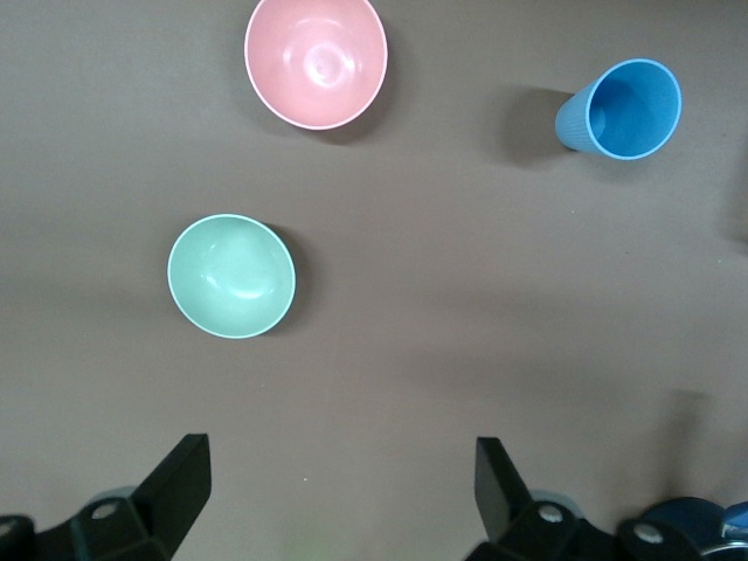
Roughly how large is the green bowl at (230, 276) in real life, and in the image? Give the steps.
True size: about 13.5 cm
Opposite edges: (167, 276), (296, 276)
Apparent size = 296 - 167 = 129 px
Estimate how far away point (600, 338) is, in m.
0.543
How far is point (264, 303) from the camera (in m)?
0.525
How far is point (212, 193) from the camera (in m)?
0.511
